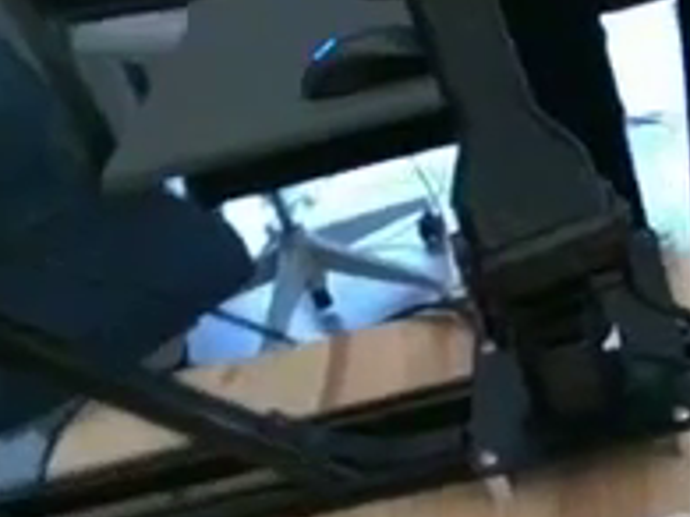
> From the camera's point of view, how much farther is the spot at <76, 58> than the spot at <511, 111>? Reply in plain English.
The spot at <76, 58> is 1530 millimetres farther back.
> How far away from the viewer does the spot at <624, 508> sit? Reply in plain English.
About 570 millimetres from the camera.
> Need the farther of the spot at <37, 447> and the spot at <277, 143> from the camera. Reply in plain English.
Looks like the spot at <277, 143>.
> Distance, the spot at <511, 111> to the spot at <624, 508>? Reply in plain English.
207 millimetres
> Check whether the distance from the camera to the spot at <684, 469> is below 400 millimetres.
nope
